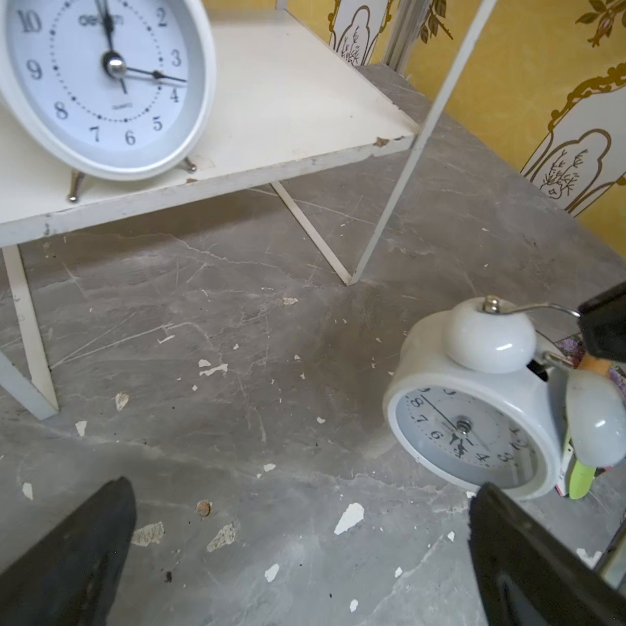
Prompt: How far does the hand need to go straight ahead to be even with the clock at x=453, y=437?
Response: 3.0 inches

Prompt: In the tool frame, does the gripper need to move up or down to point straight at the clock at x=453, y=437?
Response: down

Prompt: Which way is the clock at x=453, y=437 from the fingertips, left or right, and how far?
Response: 3.4 inches to the right

